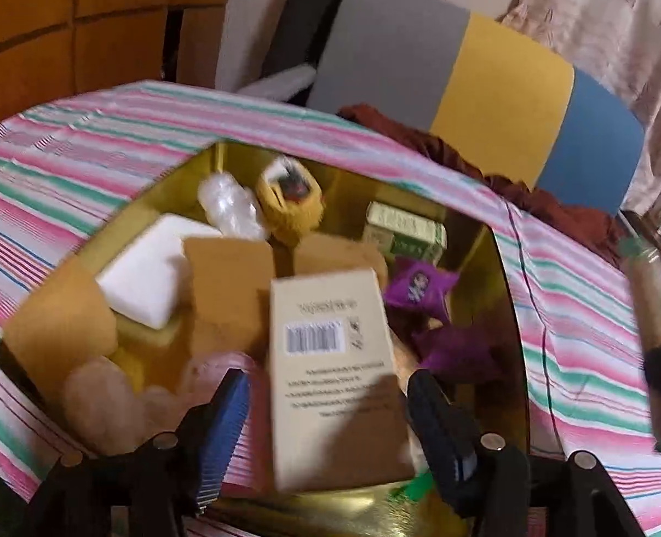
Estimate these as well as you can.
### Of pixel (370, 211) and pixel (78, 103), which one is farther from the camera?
pixel (78, 103)

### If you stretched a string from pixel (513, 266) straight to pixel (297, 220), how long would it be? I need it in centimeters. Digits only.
25.7

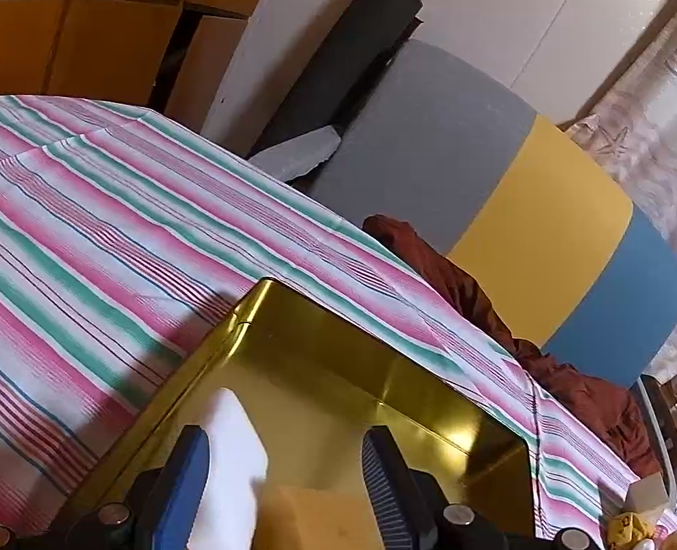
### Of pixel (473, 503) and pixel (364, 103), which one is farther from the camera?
pixel (364, 103)

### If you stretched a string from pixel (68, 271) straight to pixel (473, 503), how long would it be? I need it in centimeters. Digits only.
39.0

